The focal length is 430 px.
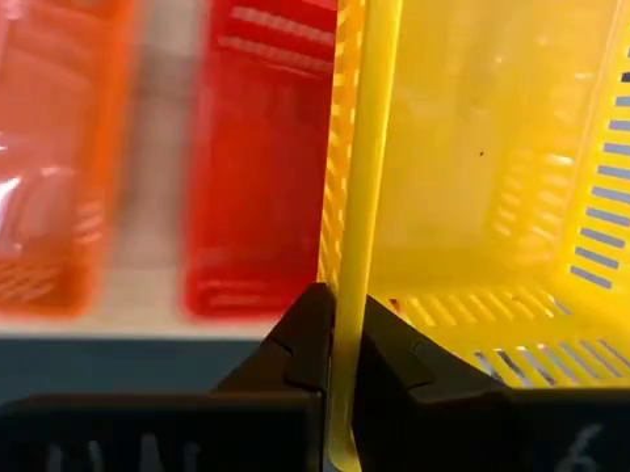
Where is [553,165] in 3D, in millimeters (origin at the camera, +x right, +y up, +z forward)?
(111, 33, 203)

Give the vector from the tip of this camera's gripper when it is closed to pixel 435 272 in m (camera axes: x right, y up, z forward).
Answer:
(0.050, 0.001, 0.093)

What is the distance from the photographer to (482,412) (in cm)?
4.0

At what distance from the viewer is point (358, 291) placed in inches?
3.08

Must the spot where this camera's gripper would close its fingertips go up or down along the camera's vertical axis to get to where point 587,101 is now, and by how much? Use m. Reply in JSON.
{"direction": "up", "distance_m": 0.080}

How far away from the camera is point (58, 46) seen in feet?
0.695

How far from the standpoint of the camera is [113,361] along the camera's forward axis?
0.257 m

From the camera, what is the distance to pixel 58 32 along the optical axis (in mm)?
210

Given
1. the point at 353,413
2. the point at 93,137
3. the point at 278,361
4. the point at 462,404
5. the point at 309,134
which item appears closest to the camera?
the point at 462,404

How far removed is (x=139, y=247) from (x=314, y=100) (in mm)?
139

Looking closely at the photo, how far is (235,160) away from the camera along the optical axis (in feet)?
0.835

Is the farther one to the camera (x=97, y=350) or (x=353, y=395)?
(x=97, y=350)

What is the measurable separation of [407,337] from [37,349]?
25.0 cm

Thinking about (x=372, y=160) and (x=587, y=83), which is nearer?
(x=372, y=160)

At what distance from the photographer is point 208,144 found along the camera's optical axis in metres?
0.248

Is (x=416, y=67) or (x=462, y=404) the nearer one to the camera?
(x=462, y=404)

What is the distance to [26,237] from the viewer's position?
211mm

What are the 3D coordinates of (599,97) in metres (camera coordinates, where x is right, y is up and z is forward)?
(0.130, 0.063, 0.198)

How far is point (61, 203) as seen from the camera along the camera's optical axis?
21.7 centimetres

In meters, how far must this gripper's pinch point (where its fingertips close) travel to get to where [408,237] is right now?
0.095

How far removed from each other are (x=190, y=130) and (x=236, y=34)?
0.193ft

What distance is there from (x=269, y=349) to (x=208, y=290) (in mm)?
189

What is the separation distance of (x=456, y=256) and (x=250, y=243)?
0.393 feet

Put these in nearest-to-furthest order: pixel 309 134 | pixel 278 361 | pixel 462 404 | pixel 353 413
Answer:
pixel 462 404
pixel 278 361
pixel 353 413
pixel 309 134

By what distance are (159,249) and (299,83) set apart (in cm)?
13.3

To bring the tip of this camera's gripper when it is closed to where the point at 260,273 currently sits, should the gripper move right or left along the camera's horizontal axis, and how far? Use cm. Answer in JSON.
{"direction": "left", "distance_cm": 3.9}

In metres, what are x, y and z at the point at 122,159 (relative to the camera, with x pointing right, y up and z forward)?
(-0.106, 0.042, 0.230)
